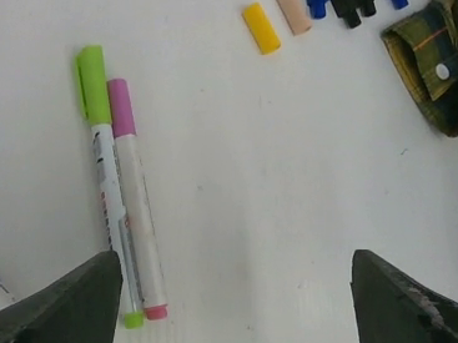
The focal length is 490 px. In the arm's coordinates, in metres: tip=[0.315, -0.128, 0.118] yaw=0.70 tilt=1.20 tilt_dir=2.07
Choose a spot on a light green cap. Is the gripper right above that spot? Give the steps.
Light green cap: pixel (91, 77)
Going straight down, the gripper lands at: (138, 288)
Gap right in the image ≈ -0.031 m
Gap up in the image ≈ 0.101 m
Image right, in the arm's axes = (cos(yaw), sin(yaw)) = (cos(0.70), sin(0.70)) = (0.765, 0.644)
Image up, in the arm's axes = (-sin(yaw), cos(yaw)) = (-0.644, 0.765)
Move = gap right × image right + gap up × image up = -0.031 × (0.765, 0.644) + 0.101 × (-0.644, 0.765) = (-0.089, 0.057) m
New position = tip + move = (0.315, -0.128) + (-0.089, 0.057) = (0.226, -0.071) m
Length of the move = √((-0.089)² + 0.057²) = 0.106 m
Lined up (within 0.02 m)? 0.106 ≥ 0.02, so no
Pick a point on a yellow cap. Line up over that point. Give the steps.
Yellow cap: pixel (261, 28)
Going straight down, the gripper lands at: (138, 288)
Gap right in the image ≈ 0.066 m
Gap up in the image ≈ 0.160 m
Image right, in the arm's axes = (cos(yaw), sin(yaw)) = (cos(0.70), sin(0.70)) = (0.765, 0.644)
Image up, in the arm's axes = (-sin(yaw), cos(yaw)) = (-0.644, 0.765)
Move = gap right × image right + gap up × image up = 0.066 × (0.765, 0.644) + 0.160 × (-0.644, 0.765) = (-0.053, 0.165) m
New position = tip + move = (0.315, -0.128) + (-0.053, 0.165) = (0.262, 0.037) m
Length of the move = √((-0.053)² + 0.165²) = 0.173 m
Lined up before moving (within 0.02 m)? 0.173 ≥ 0.02, so no
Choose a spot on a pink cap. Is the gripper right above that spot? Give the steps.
Pink cap: pixel (116, 86)
Going straight down, the gripper lands at: (138, 288)
Gap right in the image ≈ -0.019 m
Gap up in the image ≈ 0.100 m
Image right, in the arm's axes = (cos(yaw), sin(yaw)) = (cos(0.70), sin(0.70)) = (0.765, 0.644)
Image up, in the arm's axes = (-sin(yaw), cos(yaw)) = (-0.644, 0.765)
Move = gap right × image right + gap up × image up = -0.019 × (0.765, 0.644) + 0.100 × (-0.644, 0.765) = (-0.079, 0.064) m
New position = tip + move = (0.315, -0.128) + (-0.079, 0.064) = (0.236, -0.064) m
Length of the move = √((-0.079)² + 0.064²) = 0.102 m
Lined up (within 0.02 m)? 0.102 ≥ 0.02, so no
